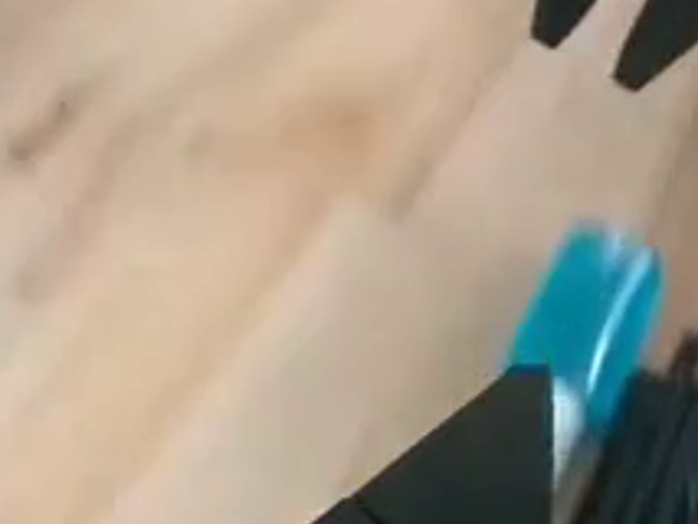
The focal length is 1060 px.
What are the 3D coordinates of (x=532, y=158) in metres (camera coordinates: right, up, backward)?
(0.066, 0.037, -0.377)

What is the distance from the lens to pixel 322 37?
15.28 inches

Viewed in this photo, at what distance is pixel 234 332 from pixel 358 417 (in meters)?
0.041

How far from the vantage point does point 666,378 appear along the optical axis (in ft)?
1.026

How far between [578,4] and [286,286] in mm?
119

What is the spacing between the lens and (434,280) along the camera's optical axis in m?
0.332

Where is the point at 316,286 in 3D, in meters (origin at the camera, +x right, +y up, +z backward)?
(-0.008, -0.007, -0.320)

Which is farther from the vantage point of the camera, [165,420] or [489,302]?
[489,302]

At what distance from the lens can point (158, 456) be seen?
10.95 inches

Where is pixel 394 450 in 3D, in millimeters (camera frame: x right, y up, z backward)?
(14, -51, -293)

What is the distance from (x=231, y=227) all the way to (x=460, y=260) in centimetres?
7.0

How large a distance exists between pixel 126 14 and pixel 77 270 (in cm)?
10.6

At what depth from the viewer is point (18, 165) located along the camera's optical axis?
0.323 m

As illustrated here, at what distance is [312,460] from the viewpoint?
286 mm

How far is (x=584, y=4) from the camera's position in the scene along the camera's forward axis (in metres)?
0.310

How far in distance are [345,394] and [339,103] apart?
0.373 feet

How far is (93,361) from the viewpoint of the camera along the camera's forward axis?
29.0cm

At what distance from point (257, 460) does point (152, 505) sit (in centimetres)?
2.7

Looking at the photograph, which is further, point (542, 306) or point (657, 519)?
point (542, 306)

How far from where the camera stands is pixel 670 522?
27.6cm
